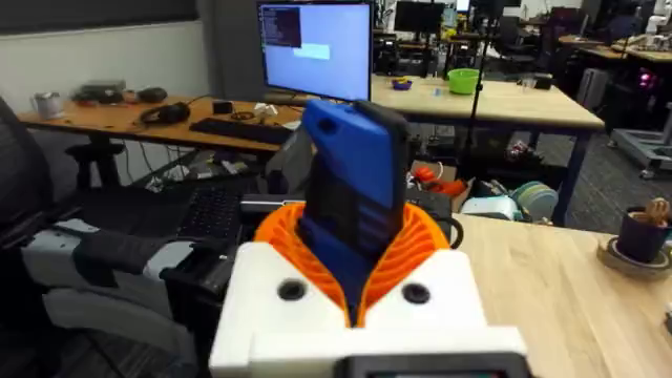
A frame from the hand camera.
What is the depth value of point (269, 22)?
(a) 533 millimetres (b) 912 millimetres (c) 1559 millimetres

c

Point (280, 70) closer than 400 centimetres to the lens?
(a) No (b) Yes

b

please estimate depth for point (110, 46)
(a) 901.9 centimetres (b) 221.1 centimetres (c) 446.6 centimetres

b

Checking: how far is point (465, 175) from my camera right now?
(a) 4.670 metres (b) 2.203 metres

b

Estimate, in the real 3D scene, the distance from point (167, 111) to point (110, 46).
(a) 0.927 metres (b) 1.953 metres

a

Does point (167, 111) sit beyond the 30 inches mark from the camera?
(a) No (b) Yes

b

